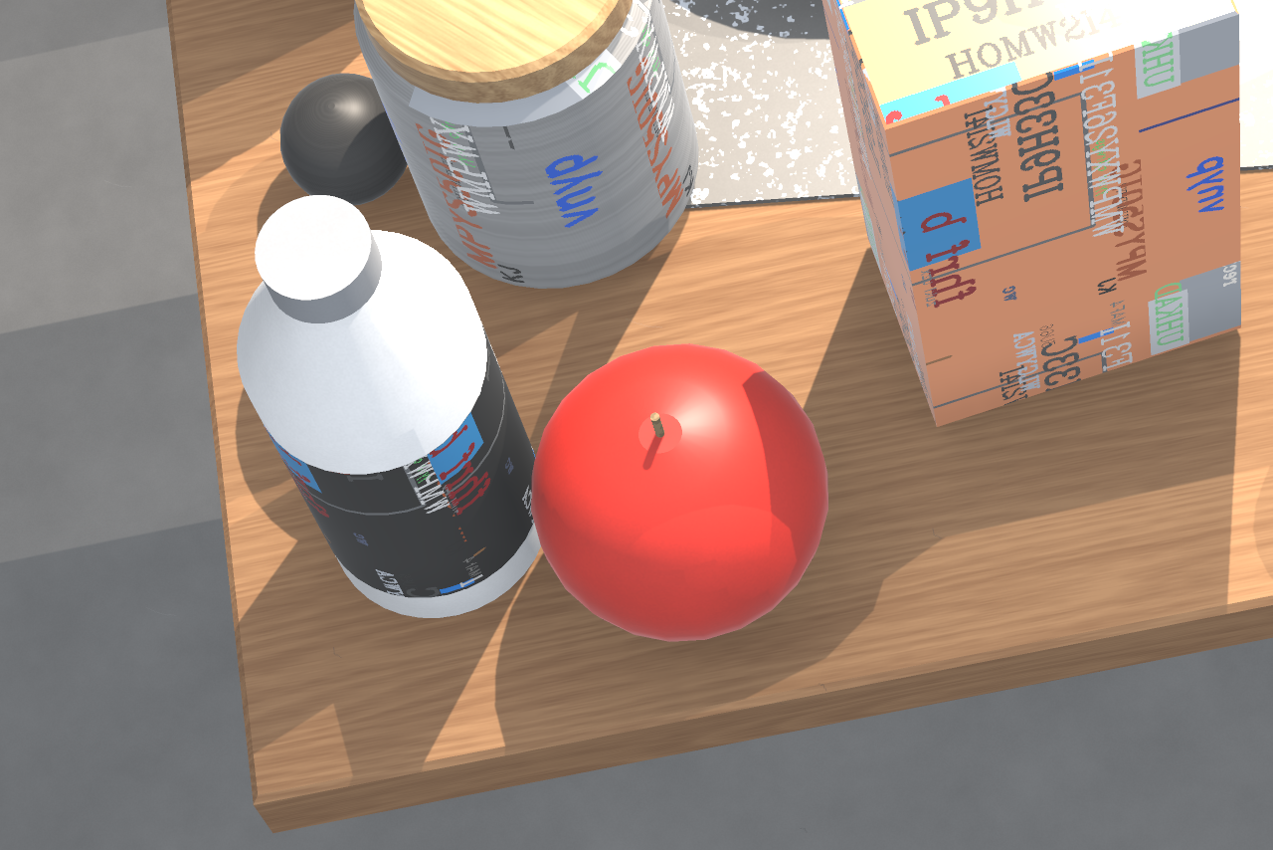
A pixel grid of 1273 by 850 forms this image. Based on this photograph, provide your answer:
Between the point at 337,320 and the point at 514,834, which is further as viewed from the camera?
the point at 514,834

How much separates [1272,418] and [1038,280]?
9.5 cm

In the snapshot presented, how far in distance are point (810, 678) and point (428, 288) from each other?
0.549 ft

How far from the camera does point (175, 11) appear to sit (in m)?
1.175

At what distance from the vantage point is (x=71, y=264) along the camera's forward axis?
197.4 cm

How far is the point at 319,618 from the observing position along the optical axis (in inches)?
42.37

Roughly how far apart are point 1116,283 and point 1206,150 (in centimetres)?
6.2

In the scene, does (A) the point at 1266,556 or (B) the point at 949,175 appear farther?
(A) the point at 1266,556

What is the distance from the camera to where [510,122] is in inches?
40.05

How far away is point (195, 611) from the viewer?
6.151 ft

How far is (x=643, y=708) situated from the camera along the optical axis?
1049mm

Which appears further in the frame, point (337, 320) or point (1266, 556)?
point (1266, 556)

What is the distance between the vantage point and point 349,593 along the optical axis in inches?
42.45

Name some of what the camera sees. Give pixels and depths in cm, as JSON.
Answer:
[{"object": "box", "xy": [1044, 182], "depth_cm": 96.4}]

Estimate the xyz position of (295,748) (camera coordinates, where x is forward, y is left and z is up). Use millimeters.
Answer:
(1059, 97, -92)

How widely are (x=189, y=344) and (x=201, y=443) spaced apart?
0.058 m

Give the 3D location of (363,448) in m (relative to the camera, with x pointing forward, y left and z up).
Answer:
(0.969, 0.071, -0.006)

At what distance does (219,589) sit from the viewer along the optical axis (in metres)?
1.878
